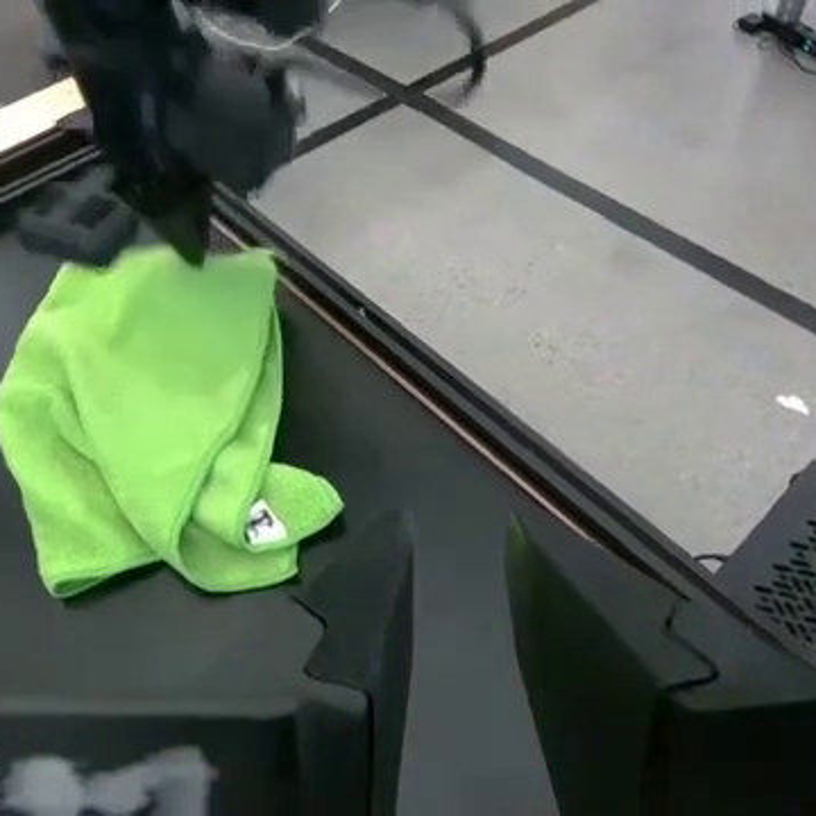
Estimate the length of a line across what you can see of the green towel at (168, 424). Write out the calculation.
Actual size ~ 16.4 cm
Edge pixels: (10, 469), (281, 393)
Apparent size = sqrt((281 - 10)**2 + (469 - 393)**2) = 281 px
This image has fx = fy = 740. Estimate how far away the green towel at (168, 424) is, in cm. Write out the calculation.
Depth = focal length * actual size / apparent size = 740 * 16.4 / 281 = 43.2 cm
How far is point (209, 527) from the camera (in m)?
0.392
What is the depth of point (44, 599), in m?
0.401
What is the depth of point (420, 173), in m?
2.003
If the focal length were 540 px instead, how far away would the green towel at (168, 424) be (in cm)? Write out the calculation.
Depth = focal length * actual size / apparent size = 540 * 16.4 / 281 = 31.5 cm
